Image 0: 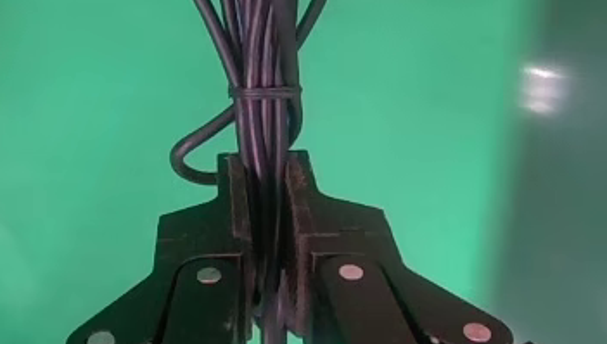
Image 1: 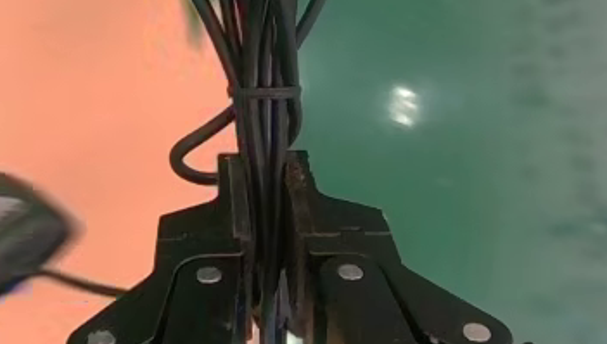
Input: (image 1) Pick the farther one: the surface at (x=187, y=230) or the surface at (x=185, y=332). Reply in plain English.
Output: I think the surface at (x=187, y=230).
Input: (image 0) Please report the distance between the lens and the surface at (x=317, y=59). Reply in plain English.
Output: 31.3 centimeters, roughly.
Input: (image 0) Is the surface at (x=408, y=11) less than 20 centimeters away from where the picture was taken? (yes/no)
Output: no
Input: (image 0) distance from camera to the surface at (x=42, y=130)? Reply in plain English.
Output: Somewhere near 25.0 centimeters.
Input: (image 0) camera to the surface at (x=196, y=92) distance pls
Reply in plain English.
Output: Roughly 28.2 centimeters.
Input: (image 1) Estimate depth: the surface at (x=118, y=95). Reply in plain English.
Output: The surface at (x=118, y=95) sits about 47.3 centimeters away.
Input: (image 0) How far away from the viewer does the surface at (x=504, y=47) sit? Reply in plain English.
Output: Estimated at 38.1 centimeters.
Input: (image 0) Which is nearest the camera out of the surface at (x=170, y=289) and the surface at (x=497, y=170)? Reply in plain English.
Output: The surface at (x=170, y=289) is nearer the lens.
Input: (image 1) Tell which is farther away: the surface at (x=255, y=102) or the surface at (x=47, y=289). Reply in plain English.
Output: The surface at (x=47, y=289) is more distant.
